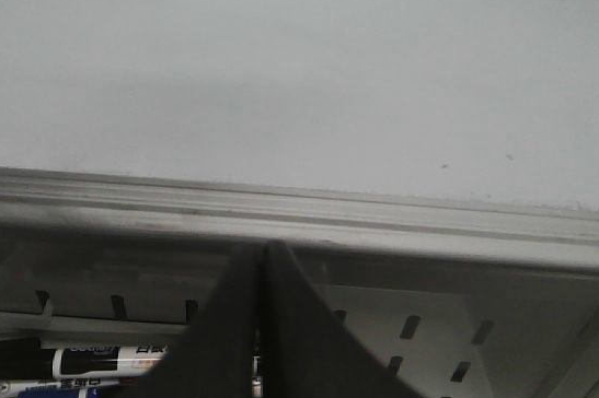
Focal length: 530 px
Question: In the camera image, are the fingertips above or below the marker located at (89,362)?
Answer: above

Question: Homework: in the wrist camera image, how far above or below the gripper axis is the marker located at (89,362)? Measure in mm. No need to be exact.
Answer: 102 millimetres down

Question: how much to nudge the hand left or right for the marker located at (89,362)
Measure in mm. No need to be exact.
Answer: 75 millimetres left

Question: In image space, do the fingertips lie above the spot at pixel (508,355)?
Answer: yes

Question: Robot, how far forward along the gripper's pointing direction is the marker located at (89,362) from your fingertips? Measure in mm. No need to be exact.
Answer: roughly 87 millimetres

